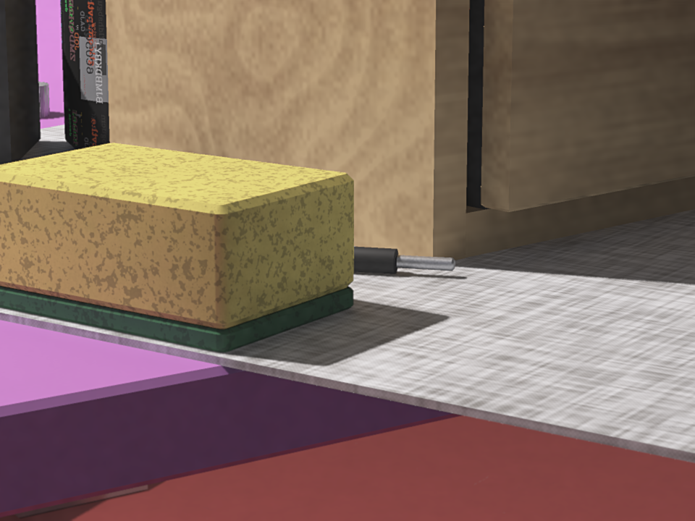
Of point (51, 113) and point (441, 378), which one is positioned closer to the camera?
point (441, 378)

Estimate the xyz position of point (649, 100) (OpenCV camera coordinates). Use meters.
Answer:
(0.100, -0.053, 0.608)

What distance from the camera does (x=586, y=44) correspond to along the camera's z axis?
0.58 metres

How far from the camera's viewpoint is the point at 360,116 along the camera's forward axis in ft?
1.92

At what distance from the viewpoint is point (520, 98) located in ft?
1.86

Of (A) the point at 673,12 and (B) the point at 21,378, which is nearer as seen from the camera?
(B) the point at 21,378

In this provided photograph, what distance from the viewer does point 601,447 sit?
10.007 ft

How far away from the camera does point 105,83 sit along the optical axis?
732 mm

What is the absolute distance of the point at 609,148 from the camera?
0.60 meters

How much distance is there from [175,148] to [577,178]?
154mm

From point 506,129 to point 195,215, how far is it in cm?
13.5

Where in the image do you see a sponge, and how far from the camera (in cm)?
[175,244], 47.3 cm

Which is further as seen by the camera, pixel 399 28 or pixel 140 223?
pixel 399 28

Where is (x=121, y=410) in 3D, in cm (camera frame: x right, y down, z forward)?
(-5.6, 3.7, 45.3)

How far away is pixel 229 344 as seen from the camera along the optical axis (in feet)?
1.55

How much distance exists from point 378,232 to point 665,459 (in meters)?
2.48

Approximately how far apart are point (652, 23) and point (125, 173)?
195mm

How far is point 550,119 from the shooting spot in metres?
0.58
